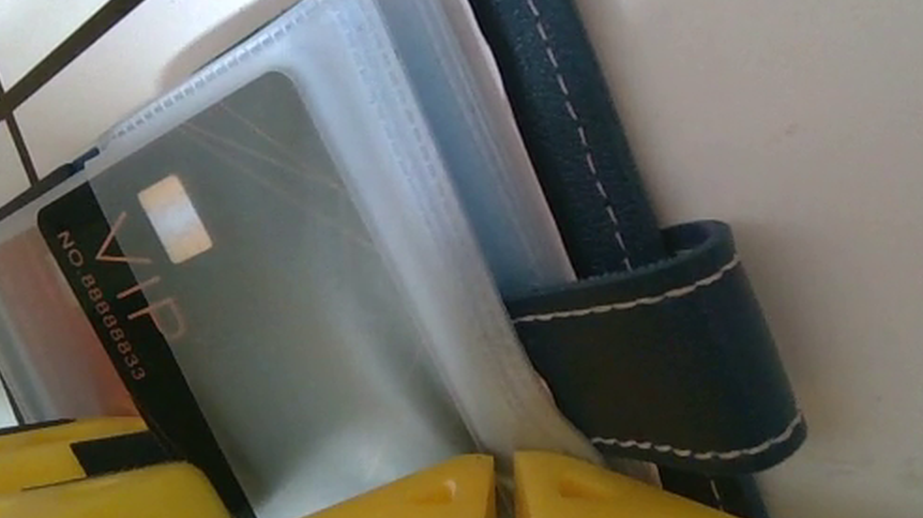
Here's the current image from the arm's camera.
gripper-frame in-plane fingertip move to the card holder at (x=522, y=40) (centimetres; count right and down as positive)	0.1, -5.4
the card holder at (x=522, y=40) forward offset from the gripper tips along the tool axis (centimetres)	1.1
